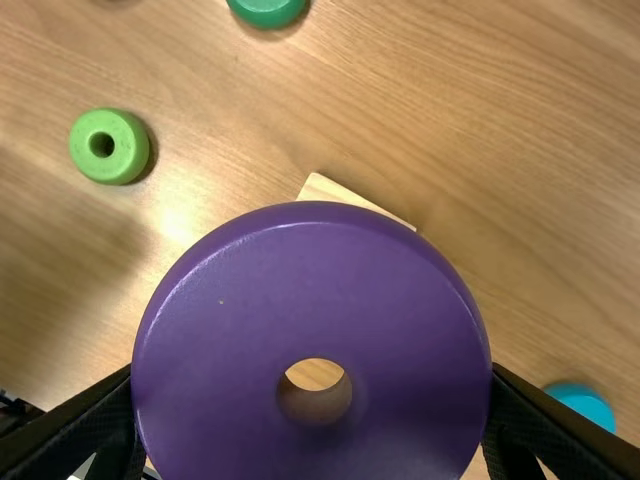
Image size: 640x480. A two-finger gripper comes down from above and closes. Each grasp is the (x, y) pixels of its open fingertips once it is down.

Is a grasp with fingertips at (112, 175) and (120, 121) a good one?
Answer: No

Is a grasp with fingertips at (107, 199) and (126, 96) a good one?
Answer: Yes

